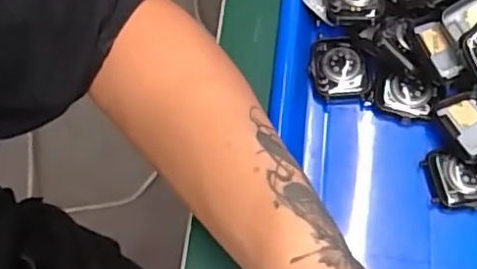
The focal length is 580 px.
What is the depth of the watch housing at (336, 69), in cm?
37.0
